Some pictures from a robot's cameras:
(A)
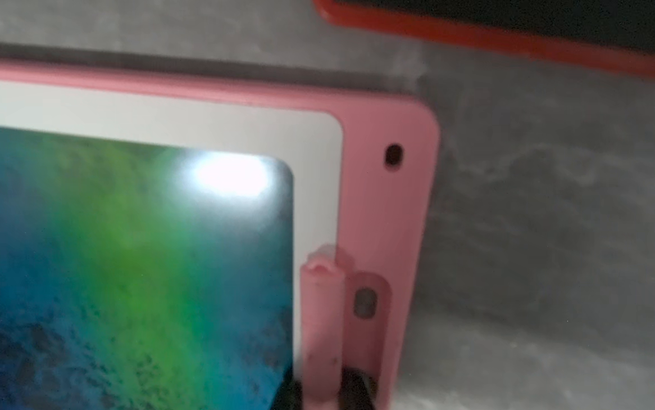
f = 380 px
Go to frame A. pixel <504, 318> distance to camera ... 86 millimetres
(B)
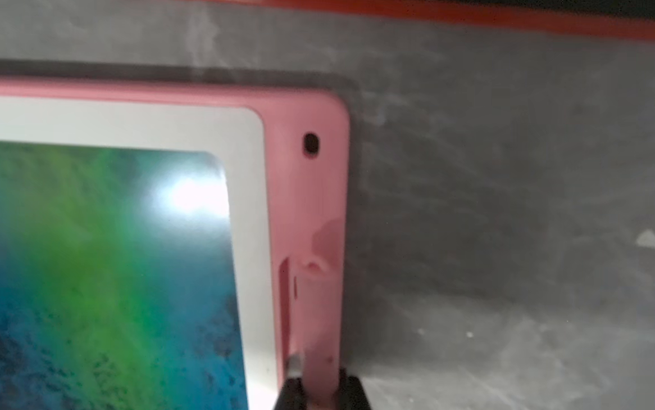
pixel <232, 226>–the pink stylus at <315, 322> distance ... 29 millimetres
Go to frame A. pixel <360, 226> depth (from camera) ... 74 millimetres
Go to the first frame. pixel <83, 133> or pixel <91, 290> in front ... pixel <83, 133>
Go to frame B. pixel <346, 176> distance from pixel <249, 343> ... 50 millimetres
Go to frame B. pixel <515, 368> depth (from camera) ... 102 millimetres
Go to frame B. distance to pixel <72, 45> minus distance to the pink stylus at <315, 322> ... -22 millimetres
